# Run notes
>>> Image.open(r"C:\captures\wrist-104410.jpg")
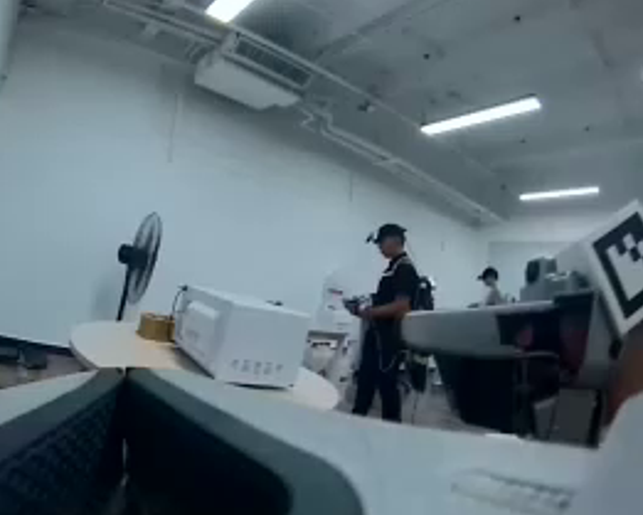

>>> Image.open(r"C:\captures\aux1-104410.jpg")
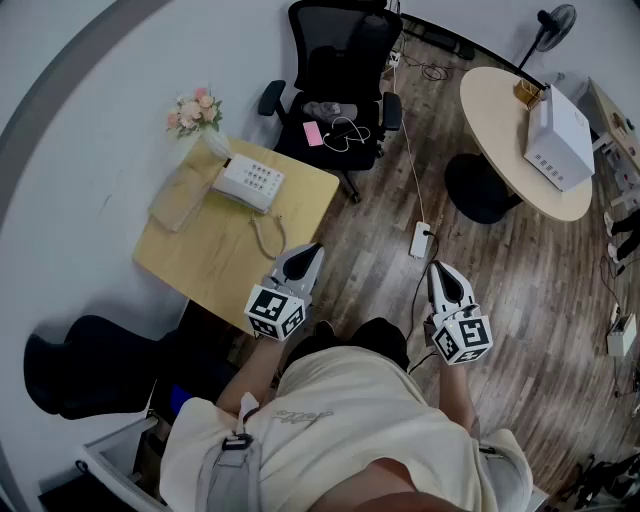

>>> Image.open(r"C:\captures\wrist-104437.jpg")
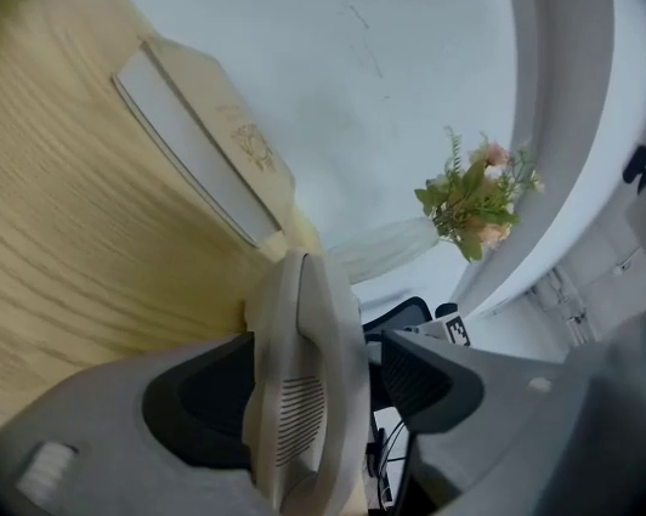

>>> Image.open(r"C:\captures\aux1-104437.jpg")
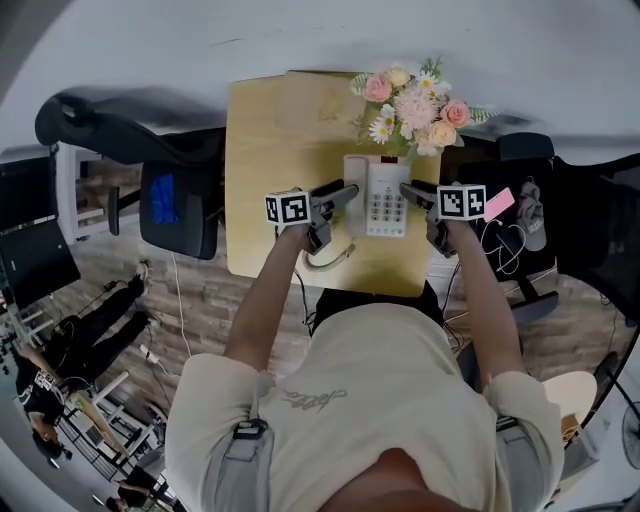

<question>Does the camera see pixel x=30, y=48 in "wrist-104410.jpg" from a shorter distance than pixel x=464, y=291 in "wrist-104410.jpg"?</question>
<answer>yes</answer>
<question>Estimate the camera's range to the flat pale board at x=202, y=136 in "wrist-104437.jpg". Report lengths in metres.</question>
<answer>0.11 metres</answer>
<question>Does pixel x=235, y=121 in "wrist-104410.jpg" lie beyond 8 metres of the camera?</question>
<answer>no</answer>
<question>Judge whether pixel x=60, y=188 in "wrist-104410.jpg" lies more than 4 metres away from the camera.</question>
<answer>no</answer>
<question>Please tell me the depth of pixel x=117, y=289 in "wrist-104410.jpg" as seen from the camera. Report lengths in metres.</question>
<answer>2.93 metres</answer>
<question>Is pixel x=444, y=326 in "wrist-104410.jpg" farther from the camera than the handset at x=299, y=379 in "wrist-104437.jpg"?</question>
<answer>yes</answer>
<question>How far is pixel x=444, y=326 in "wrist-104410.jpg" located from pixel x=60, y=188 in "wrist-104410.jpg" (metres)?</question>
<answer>3.16 metres</answer>
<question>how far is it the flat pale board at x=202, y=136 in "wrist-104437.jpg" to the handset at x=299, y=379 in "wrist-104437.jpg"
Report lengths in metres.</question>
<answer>0.18 metres</answer>
